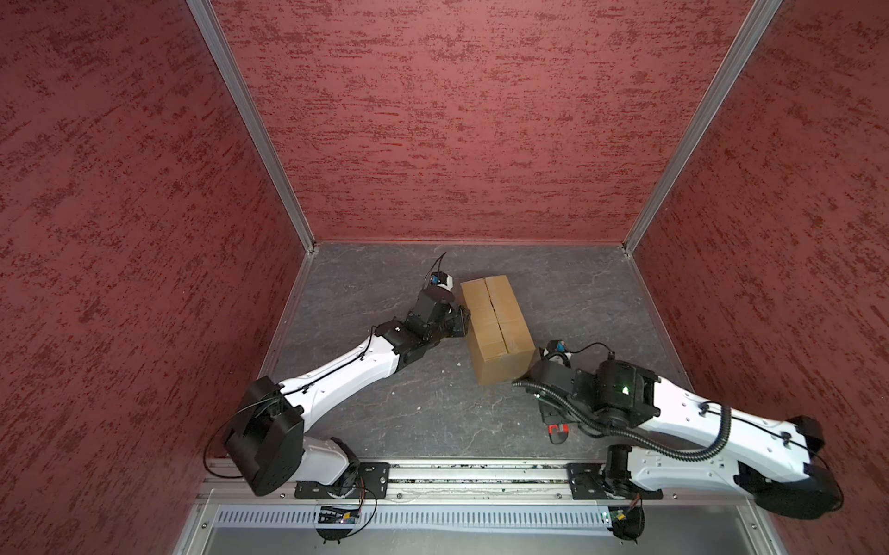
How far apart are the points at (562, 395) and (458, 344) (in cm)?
50.9
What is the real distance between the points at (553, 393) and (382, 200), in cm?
84.8
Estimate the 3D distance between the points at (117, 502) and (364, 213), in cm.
88.3
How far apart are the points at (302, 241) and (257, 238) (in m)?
0.283
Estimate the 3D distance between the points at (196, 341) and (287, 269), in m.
0.433
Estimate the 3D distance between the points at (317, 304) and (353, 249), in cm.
25.2
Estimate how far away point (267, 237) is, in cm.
100.9
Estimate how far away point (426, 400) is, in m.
0.875
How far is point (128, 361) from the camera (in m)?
0.573
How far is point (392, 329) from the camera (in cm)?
60.1
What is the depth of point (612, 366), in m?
0.472
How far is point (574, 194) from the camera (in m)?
1.100
